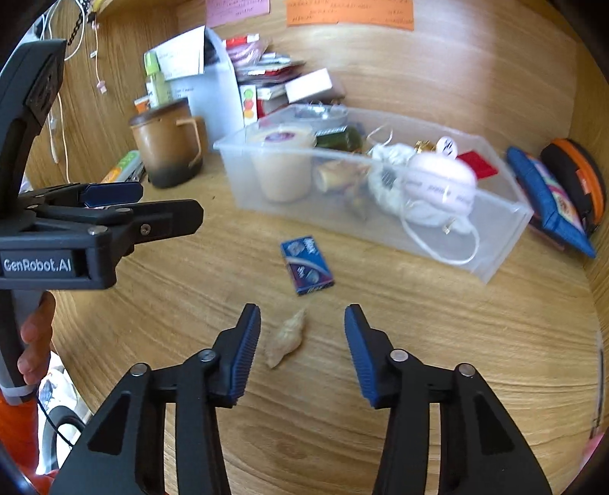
Of pixel x=192, y=186 and pixel x=311, y=427, the lower depth value goes to pixel x=311, y=427.
The difference in camera distance, pixel x=308, y=210 minus pixel x=466, y=353, is 80 mm.
In this image, the depth of pixel x=463, y=315 is roughly 138 mm.
The image puts pixel x=260, y=129 at a depth of 226 mm.
Measured from the camera, pixel x=394, y=277 is 167 mm away.
